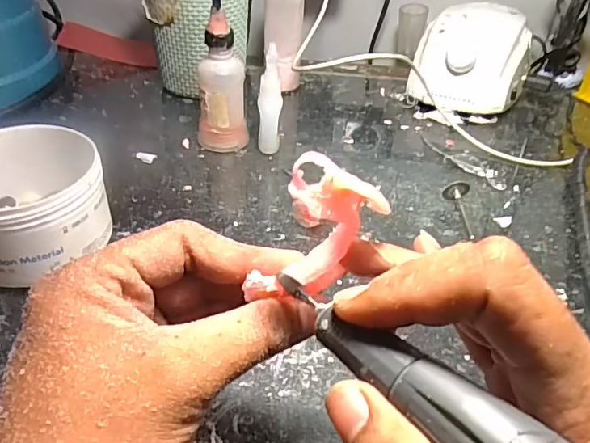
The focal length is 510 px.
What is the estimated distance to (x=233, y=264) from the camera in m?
0.189

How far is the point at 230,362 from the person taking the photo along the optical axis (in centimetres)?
16.5

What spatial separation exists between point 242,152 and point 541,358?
342 millimetres

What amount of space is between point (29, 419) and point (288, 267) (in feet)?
0.316

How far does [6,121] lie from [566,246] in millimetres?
478

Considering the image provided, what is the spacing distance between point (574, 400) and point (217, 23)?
0.343m

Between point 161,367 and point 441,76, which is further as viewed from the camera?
point 441,76

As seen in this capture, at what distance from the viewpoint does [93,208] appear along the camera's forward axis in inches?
12.03

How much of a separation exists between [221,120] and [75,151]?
0.383ft

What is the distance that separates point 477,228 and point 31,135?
315mm

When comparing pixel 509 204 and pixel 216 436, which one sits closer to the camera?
pixel 216 436

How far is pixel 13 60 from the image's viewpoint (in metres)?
0.457

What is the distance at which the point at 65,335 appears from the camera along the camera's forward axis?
157mm

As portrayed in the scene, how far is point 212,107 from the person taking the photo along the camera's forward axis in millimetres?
411

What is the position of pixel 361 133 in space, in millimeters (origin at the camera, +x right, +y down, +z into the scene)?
(62, -81, 473)

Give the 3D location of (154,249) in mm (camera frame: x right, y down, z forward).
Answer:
(-50, 10, 182)

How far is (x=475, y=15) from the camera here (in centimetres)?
50.4

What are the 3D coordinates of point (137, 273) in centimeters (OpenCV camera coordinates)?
(-5.5, 1.8, 17.7)

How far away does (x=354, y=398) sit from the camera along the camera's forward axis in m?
0.141

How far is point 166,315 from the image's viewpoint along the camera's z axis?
0.199 metres

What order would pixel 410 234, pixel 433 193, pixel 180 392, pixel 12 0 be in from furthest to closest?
pixel 12 0 → pixel 433 193 → pixel 410 234 → pixel 180 392

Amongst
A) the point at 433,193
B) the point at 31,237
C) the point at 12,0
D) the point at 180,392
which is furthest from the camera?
the point at 12,0

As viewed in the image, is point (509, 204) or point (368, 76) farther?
point (368, 76)
